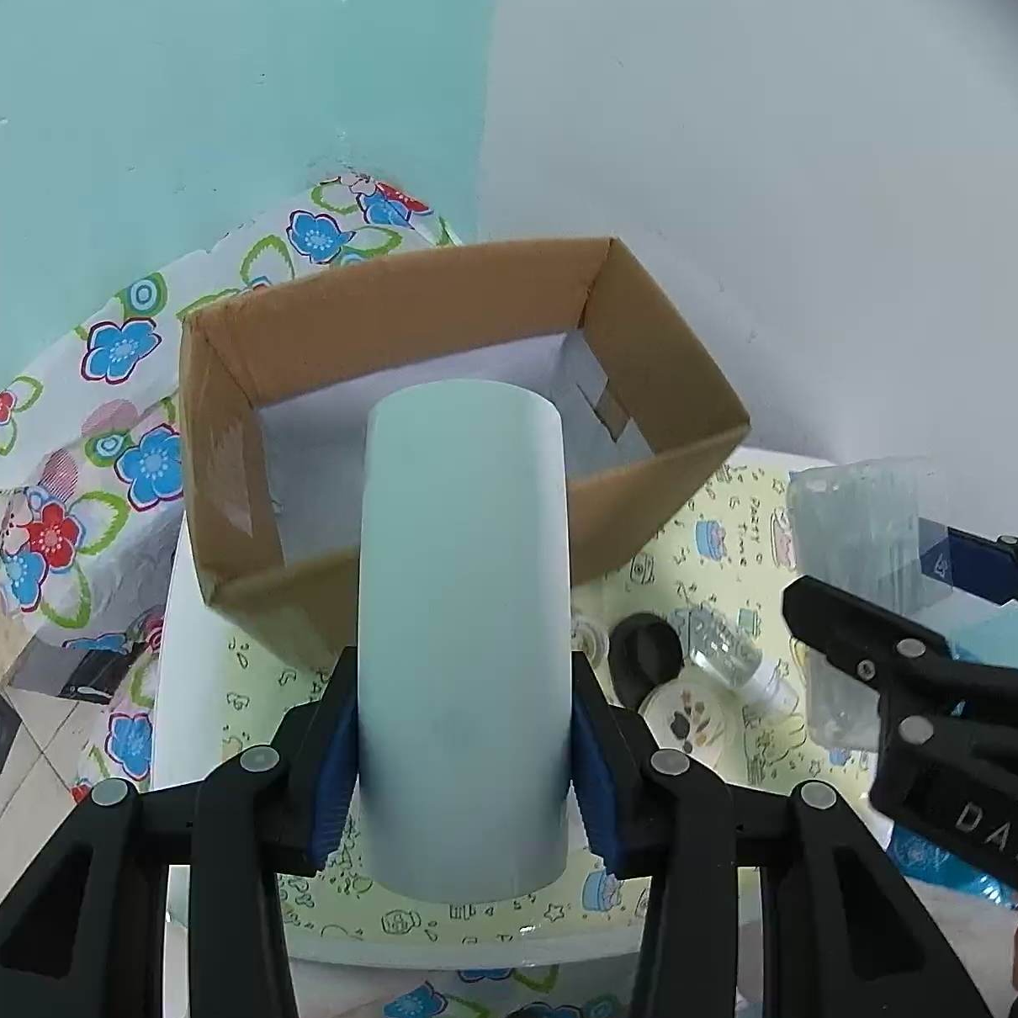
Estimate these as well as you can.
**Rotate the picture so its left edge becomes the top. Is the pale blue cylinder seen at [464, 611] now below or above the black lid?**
above

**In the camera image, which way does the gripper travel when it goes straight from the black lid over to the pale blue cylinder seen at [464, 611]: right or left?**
left

